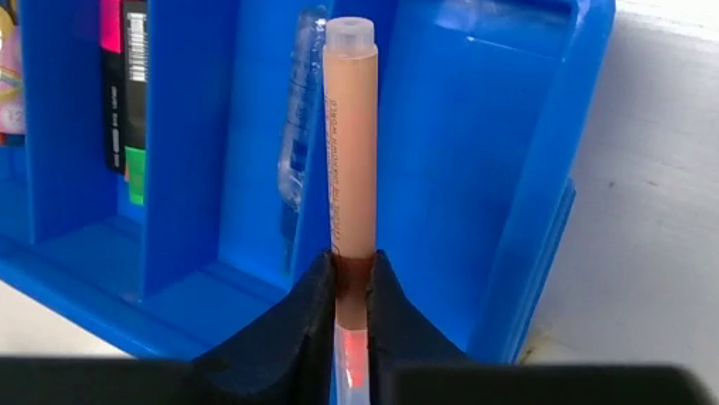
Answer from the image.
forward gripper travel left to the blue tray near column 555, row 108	3.3 centimeters
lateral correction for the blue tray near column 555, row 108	Right
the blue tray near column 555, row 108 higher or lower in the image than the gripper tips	Higher
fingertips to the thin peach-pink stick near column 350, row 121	4.6 centimeters
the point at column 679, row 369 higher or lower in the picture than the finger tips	Lower
